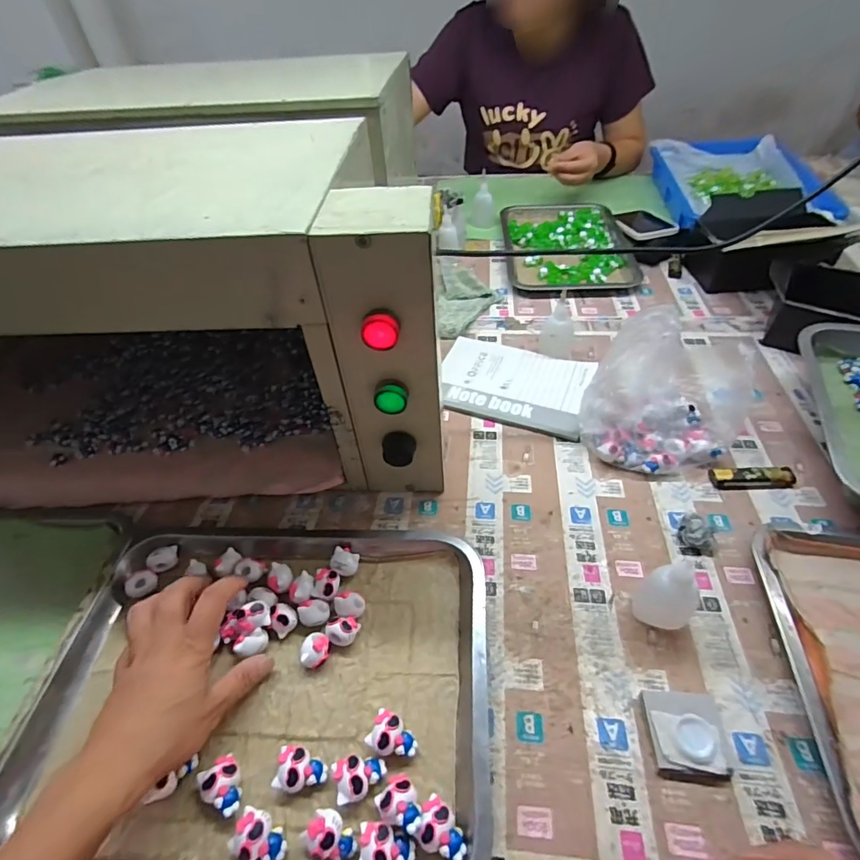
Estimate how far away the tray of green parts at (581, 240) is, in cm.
86.1
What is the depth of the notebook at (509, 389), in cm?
62.4
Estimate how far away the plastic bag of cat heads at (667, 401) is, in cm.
54.0
